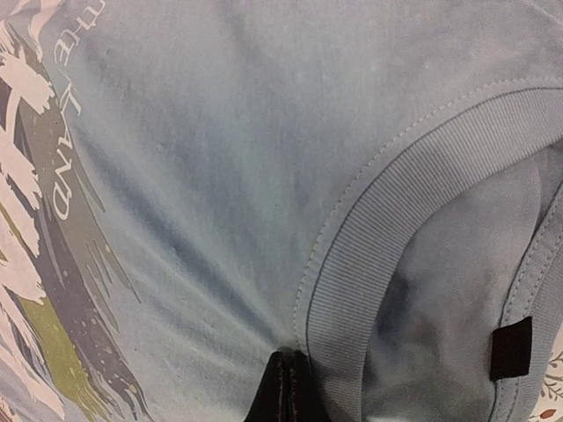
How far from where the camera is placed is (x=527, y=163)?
71 mm

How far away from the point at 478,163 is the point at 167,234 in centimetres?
10.4

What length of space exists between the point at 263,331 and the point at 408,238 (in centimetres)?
5.5

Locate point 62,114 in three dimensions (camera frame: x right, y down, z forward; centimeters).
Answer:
(-10.9, -4.7, 11.6)

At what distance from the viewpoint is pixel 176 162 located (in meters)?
0.10

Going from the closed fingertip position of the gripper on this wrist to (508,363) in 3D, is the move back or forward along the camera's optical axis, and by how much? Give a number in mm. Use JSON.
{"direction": "back", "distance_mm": 23}

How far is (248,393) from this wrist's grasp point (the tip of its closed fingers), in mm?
23

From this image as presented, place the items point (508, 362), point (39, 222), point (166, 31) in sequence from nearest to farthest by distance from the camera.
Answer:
point (508, 362), point (166, 31), point (39, 222)

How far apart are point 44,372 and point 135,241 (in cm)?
15.4

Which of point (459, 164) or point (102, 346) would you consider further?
point (102, 346)

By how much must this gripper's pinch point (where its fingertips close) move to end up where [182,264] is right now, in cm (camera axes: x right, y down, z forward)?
(-3.7, -3.3, 0.7)

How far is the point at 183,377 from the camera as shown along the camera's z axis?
0.357 feet

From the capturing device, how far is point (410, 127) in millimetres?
79

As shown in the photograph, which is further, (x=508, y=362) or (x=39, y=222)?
(x=39, y=222)

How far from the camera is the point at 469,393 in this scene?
0.08 meters

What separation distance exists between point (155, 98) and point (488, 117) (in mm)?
115

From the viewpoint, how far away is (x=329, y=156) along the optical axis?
0.282 ft

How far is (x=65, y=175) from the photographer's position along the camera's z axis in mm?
116

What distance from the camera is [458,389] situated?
3.08 inches

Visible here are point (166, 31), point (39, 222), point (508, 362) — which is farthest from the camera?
point (39, 222)

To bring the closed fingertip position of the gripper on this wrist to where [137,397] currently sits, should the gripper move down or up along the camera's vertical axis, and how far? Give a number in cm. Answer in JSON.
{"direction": "down", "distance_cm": 4.1}

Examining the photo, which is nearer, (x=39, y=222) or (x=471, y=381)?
(x=471, y=381)

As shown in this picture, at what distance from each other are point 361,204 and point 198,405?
109 mm

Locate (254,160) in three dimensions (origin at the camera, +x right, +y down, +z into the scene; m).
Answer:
(-0.009, -0.015, 0.093)

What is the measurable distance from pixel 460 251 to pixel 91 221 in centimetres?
14.1

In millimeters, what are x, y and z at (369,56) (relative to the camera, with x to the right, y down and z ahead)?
(27, -47, 82)

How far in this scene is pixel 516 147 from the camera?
0.232 feet
